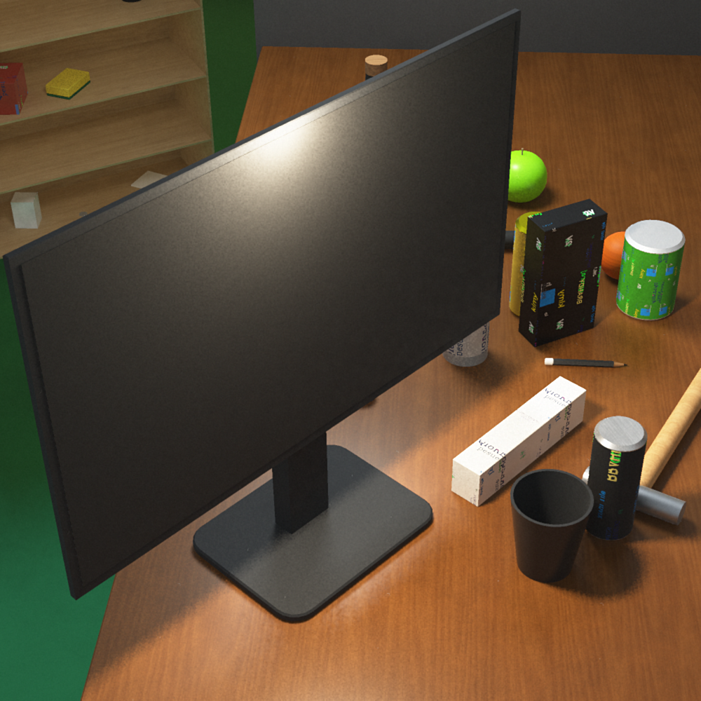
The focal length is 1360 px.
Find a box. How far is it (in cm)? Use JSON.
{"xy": [517, 441], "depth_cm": 148.8}
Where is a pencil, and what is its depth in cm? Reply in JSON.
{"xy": [582, 362], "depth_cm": 166.2}
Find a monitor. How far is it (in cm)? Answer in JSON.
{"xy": [269, 327], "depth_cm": 123.6}
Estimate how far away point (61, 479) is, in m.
1.122
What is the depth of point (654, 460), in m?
1.495
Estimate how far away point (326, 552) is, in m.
1.413
